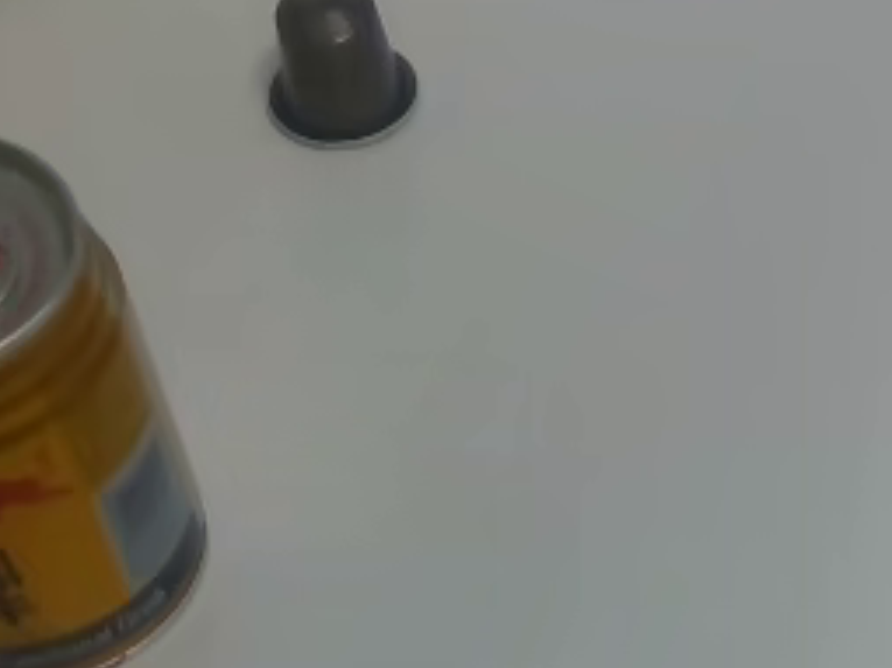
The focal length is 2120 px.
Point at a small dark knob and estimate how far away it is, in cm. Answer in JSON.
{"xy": [344, 92], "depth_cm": 51.0}
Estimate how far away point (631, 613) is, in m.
0.438
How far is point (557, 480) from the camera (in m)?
0.458
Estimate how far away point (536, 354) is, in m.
0.480
